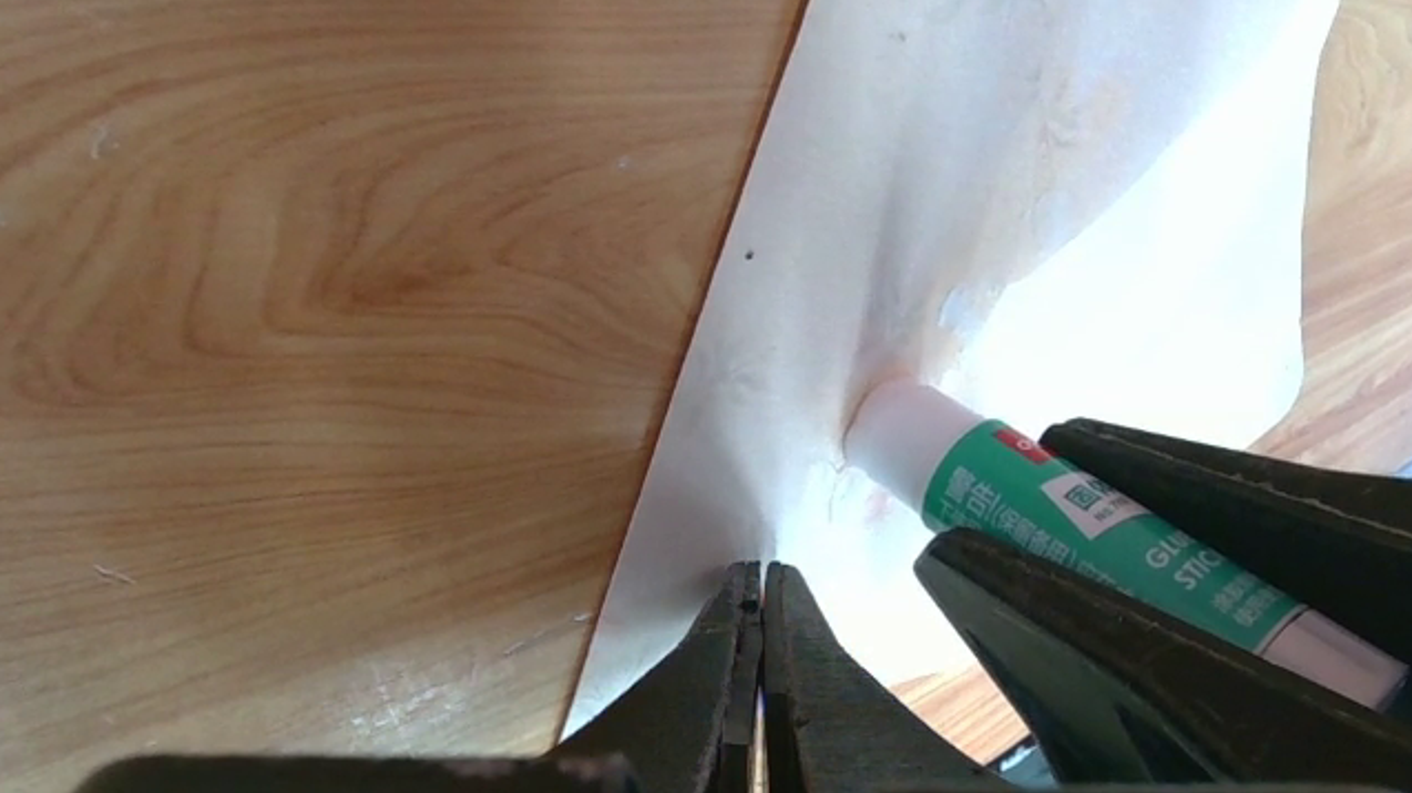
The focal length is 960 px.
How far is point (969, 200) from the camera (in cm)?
14.3
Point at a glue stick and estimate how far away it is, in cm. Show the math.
Position in the image: (947, 457)
Opposite edges: (853, 421), (1400, 685)
Size in the image = sqrt((1400 - 853)^2 + (685 - 421)^2) = 607 px
True size: about 7.8 cm
Depth = focal length * true size / size in the image = 960 * 7.8 / 607 = 12.3 cm
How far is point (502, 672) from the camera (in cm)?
12.9
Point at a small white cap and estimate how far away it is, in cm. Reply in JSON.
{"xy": [1313, 645], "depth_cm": 10.7}
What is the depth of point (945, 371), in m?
0.16
